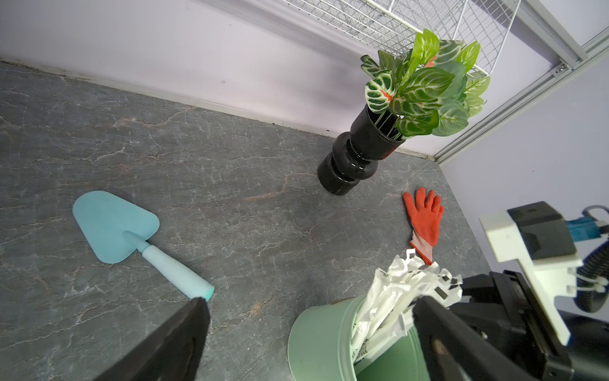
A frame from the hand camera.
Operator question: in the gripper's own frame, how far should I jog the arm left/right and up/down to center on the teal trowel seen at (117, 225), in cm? Left 24.7 centimetres / down 7.9 centimetres
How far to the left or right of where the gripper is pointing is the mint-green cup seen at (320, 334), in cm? Right 1.5 centimetres
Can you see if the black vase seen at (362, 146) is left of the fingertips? No
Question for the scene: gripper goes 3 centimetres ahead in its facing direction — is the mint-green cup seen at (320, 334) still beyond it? Yes
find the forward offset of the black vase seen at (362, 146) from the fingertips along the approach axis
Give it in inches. 11.9 inches
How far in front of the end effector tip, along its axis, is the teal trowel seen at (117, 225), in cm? 16.5 centimetres
